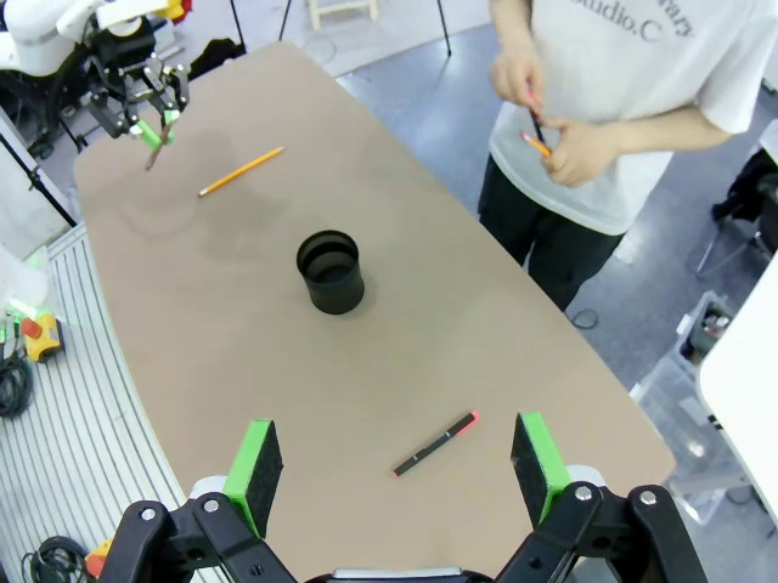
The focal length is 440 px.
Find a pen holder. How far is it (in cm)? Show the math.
Position in the image: (328, 255)
Endpoints: (323, 231), (336, 313)
Size in pixels = √((336 − 323)² + (313 − 231)²) = 83 px
True size ≈ 12.0 cm
Depth = focal length × true size / size in pixels = 440 × 12.0 / 83 = 63.6 cm
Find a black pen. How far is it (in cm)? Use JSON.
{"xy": [471, 418], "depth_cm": 56.2}
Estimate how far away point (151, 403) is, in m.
0.587
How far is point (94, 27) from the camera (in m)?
0.346
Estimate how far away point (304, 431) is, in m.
0.569
